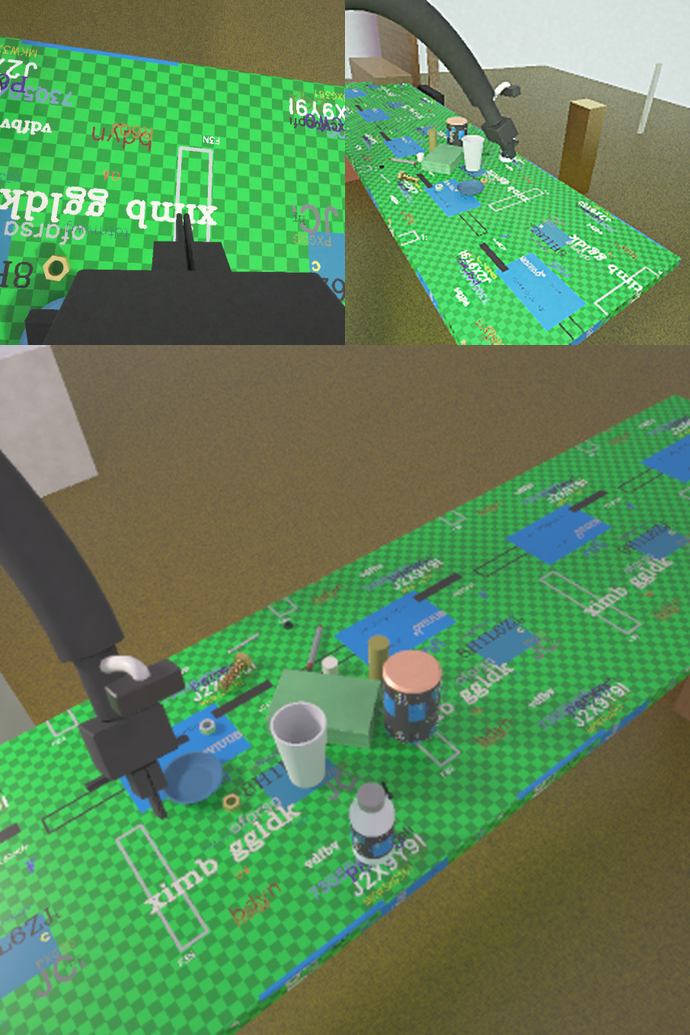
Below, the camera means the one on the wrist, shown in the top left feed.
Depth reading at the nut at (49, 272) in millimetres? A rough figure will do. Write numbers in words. Two hundred forty-three millimetres.
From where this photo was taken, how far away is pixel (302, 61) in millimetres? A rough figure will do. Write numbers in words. One thousand two hundred forty-six millimetres.
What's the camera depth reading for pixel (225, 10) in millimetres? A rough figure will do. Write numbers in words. One thousand two hundred twenty-two millimetres.
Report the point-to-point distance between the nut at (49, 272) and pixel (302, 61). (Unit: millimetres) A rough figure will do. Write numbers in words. One thousand three hundred thirty-six millimetres.
